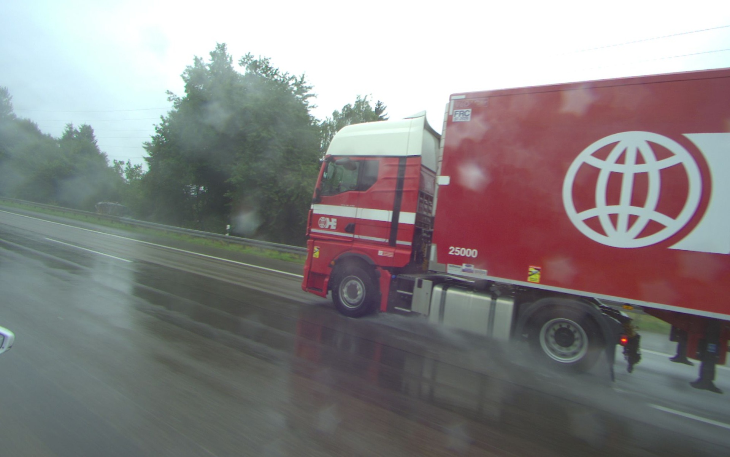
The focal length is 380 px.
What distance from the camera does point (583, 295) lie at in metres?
5.11

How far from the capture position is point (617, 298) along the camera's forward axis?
4.90 meters

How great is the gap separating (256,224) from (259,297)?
80.6ft

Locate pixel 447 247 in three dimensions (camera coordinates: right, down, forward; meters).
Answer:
(1.33, 0.14, 6.22)

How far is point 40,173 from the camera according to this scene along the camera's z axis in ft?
151

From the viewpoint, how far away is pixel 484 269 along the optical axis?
5.83 meters

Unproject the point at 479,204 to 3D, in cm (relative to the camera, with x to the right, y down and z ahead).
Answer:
(185, -54, 616)

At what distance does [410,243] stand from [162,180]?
128 feet

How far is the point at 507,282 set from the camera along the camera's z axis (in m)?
5.62

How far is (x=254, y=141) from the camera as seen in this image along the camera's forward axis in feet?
88.2

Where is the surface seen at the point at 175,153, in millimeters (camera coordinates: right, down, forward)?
(-15430, -6613, 30331)

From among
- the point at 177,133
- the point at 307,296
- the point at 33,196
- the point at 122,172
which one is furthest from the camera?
the point at 122,172

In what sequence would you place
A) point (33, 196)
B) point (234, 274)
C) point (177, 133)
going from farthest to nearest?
point (33, 196), point (177, 133), point (234, 274)

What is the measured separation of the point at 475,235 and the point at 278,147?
77.3 feet

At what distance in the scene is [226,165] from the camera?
30745 mm

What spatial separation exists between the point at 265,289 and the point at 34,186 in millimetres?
54486

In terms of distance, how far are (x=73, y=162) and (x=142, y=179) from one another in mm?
16871

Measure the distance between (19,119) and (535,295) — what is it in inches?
3592

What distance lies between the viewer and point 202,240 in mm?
22357

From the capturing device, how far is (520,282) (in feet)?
18.2

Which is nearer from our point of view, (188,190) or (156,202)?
(188,190)

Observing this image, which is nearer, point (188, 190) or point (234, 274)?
point (234, 274)

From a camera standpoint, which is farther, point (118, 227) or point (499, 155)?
point (118, 227)
